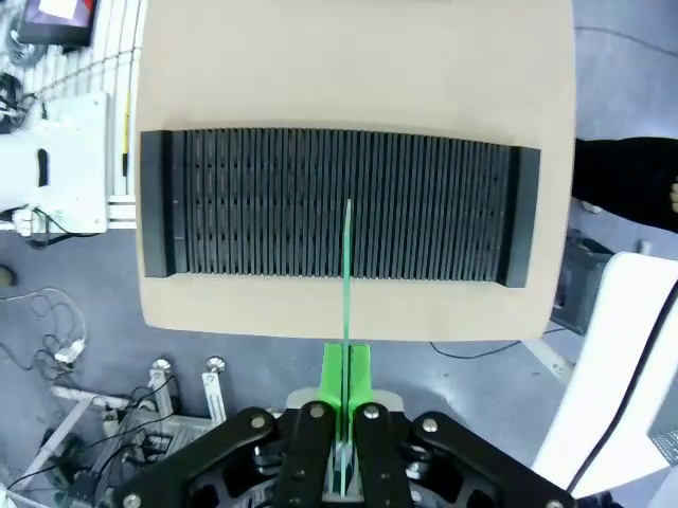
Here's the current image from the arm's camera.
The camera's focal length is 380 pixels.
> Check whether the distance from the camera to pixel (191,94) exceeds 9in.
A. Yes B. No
A
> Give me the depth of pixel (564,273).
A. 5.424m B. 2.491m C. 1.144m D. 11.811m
C
